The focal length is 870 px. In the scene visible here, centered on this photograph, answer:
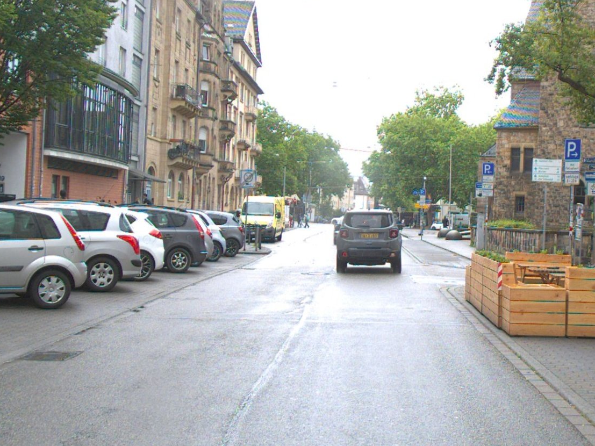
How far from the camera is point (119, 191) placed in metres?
50.2

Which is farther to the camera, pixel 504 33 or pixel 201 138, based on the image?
pixel 201 138

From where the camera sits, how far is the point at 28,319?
12403mm

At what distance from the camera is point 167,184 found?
59982mm

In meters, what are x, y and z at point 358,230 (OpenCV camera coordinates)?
(1.61, 0.20, 22.81)

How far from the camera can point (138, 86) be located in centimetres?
5449

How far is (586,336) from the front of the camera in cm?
1120

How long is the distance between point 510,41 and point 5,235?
22656 millimetres

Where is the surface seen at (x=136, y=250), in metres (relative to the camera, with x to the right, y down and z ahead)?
(-2.96, 0.48, 16.35)

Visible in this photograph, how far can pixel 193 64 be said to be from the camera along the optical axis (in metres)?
68.9

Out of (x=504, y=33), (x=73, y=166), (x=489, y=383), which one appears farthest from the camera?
(x=73, y=166)

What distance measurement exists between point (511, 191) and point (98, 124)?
24547 millimetres

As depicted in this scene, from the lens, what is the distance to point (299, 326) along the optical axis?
12.5 m

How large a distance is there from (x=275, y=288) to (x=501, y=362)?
9.30 metres

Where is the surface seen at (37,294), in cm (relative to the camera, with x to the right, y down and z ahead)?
(-382, 100, 1323)

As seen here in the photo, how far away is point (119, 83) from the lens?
44701 mm

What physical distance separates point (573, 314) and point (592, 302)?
302mm

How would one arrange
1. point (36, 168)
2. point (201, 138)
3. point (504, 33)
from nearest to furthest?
point (504, 33)
point (36, 168)
point (201, 138)

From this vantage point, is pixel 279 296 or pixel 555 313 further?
pixel 279 296

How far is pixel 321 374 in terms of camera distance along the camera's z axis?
8.53m

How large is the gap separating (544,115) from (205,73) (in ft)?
104

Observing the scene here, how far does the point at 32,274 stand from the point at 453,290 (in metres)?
8.84

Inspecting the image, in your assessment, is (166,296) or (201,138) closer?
(166,296)
